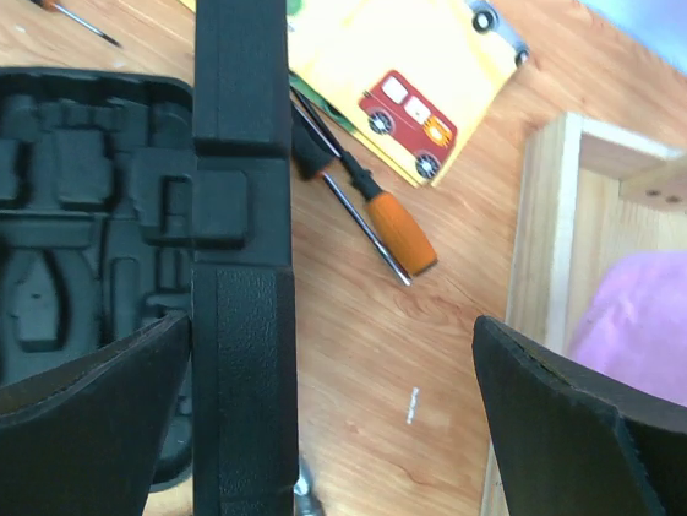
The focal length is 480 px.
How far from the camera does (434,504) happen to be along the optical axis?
33.5 cm

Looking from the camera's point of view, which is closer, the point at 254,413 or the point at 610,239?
the point at 254,413

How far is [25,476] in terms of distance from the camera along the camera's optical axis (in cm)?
7.5

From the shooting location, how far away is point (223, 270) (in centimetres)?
14.1

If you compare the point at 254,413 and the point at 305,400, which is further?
the point at 305,400

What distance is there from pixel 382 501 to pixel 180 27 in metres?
0.372

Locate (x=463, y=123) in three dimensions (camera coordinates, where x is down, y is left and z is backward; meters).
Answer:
(-0.111, -0.099, -0.391)

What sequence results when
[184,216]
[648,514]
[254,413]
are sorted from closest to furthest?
1. [648,514]
2. [254,413]
3. [184,216]

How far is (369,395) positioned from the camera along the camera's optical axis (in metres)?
0.338

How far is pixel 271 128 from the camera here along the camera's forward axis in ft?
0.480

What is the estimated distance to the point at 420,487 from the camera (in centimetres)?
33.5

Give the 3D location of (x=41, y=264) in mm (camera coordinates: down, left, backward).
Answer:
(4, 178, -281)

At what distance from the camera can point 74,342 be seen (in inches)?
10.94

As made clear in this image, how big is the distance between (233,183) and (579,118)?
31.7 centimetres

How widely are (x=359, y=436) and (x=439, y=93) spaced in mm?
273

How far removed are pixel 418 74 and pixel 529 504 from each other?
34.8cm

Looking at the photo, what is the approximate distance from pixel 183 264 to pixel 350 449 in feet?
0.557

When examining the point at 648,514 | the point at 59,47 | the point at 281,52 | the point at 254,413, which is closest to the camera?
the point at 648,514

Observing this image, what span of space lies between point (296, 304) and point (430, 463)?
150 millimetres

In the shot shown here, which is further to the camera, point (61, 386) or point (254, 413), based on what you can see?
point (254, 413)

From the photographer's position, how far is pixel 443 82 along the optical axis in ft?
1.277

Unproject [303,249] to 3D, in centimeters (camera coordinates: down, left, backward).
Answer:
(-0.6, 2.9, -34.6)

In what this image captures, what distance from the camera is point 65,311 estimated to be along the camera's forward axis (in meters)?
0.279
